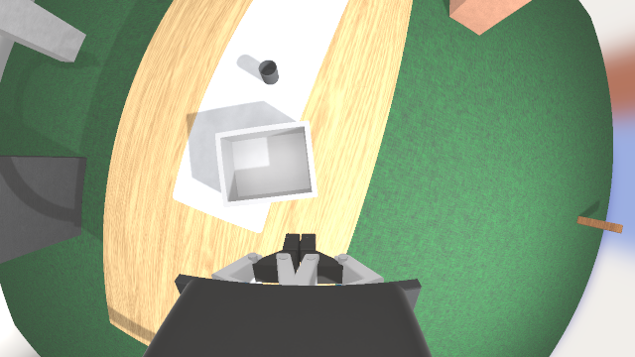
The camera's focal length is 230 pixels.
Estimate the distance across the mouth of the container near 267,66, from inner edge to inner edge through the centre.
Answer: 31 millimeters
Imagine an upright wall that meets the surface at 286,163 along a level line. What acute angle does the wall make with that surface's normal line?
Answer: 0°
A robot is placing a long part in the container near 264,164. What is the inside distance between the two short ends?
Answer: 137 millimeters
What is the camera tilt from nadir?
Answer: 5°
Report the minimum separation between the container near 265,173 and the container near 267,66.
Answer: 95 millimeters
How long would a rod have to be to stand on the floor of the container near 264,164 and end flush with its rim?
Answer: 66 millimeters
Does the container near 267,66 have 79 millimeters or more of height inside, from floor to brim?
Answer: nope
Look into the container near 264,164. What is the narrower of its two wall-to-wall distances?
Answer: 104 millimeters
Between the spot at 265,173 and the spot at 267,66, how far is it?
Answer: 202 millimeters
